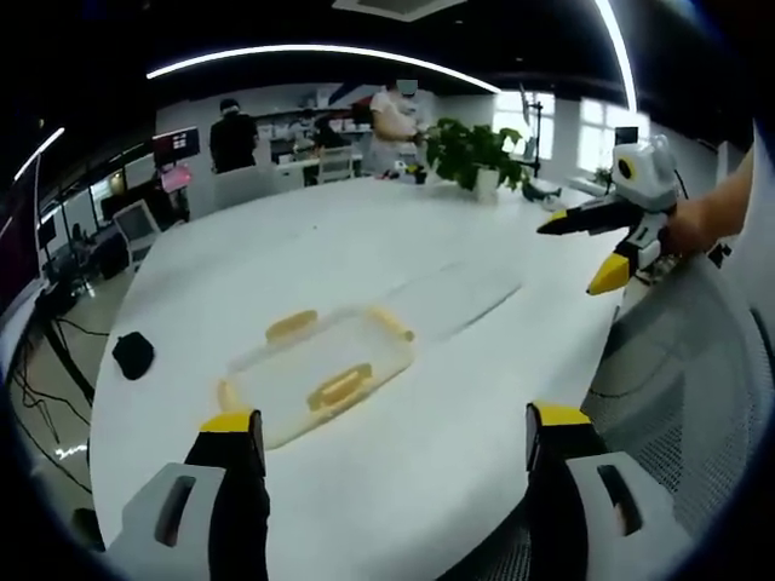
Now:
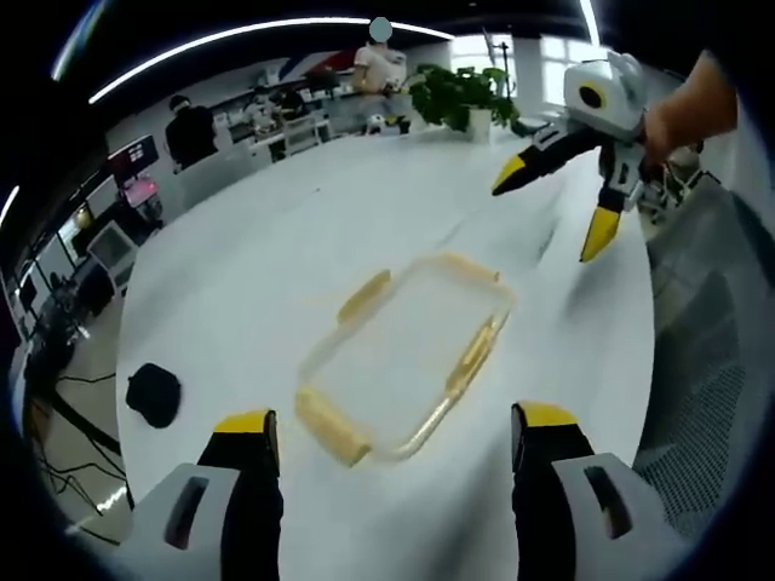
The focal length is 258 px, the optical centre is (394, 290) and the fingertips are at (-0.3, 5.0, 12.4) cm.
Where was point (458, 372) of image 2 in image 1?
[317, 397]
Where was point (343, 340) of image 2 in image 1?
[270, 354]
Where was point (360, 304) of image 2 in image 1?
[285, 331]
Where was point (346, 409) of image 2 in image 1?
[248, 400]
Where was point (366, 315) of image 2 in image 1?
[296, 339]
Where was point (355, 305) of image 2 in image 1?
[280, 330]
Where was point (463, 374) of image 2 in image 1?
[327, 402]
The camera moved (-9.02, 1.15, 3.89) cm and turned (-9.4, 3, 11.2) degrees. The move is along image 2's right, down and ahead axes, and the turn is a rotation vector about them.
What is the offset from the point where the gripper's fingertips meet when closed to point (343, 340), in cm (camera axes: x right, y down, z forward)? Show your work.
Same point in image 1: (270, 354)
Lens distortion: too large to triangulate
Estimated depth: about 20.7 cm
Right of the camera = (x - centre x) * depth / focal length = (343 - 394) * 20.7 / 258 = -4.1 cm
Down from the camera = (y - centre y) * depth / focal length = (340 - 290) * 20.7 / 258 = 4.0 cm
From the fingertips = (right, down, depth) - fingertips = (-4.1, 4.0, 20.7) - (-0.3, 5.0, 12.4) = (-3.8, -1.0, 8.3) cm
Would closing now pinch that exact spot? no
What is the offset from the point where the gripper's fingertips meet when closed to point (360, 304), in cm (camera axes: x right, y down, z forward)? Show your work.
Same point in image 1: (285, 331)
Lens distortion: too large to triangulate
Estimated depth: about 20.6 cm
Right of the camera = (x - centre x) * depth / focal length = (360 - 394) * 20.6 / 258 = -2.7 cm
Down from the camera = (y - centre y) * depth / focal length = (304 - 290) * 20.6 / 258 = 1.1 cm
From the fingertips = (right, down, depth) - fingertips = (-2.7, 1.1, 20.6) - (-0.3, 5.0, 12.4) = (-2.4, -3.9, 8.2) cm
Would closing now pinch that exact spot? no
